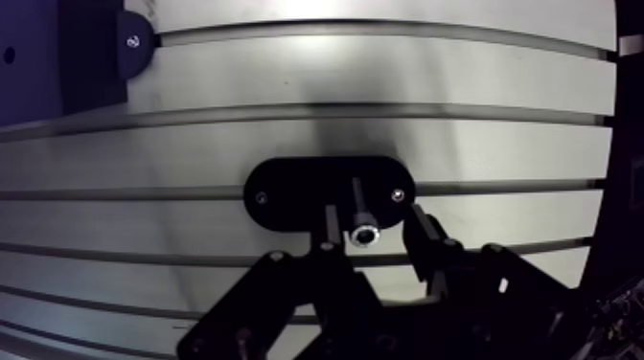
**Question:** Estimate how far pixel column 188, row 262 lies from pixel column 349, row 16 in the physical scene. Tell me briefly.
**Answer:** Looks like 197 mm.

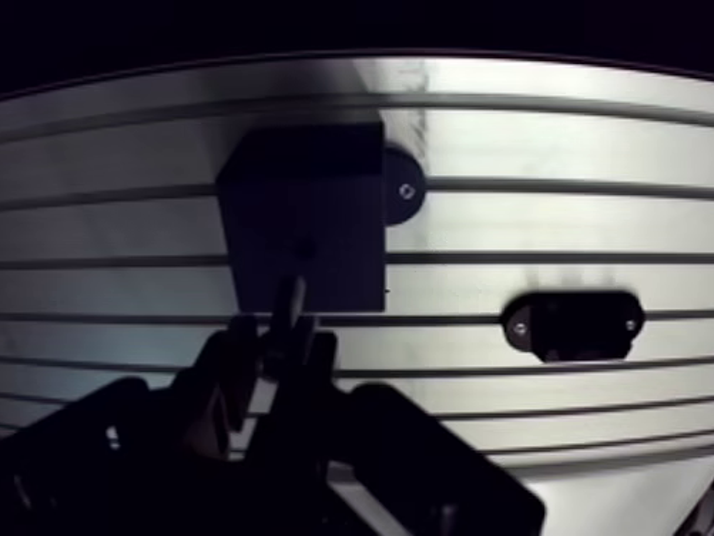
**Question:** Estimate how far pixel column 240, row 86 lies from pixel column 453, row 282 in the physical scene. Tell me briefly.
**Answer:** Looks like 177 mm.

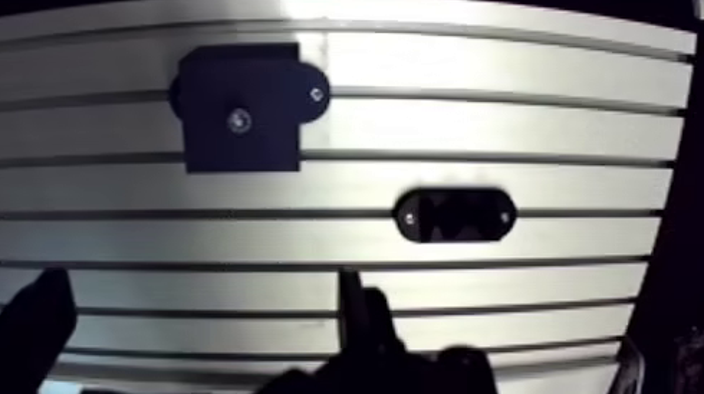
**Question:** Estimate how far pixel column 125, row 26 lies from pixel column 578, row 33 in the physical scene. Tell me briefly.
**Answer:** Looks like 347 mm.

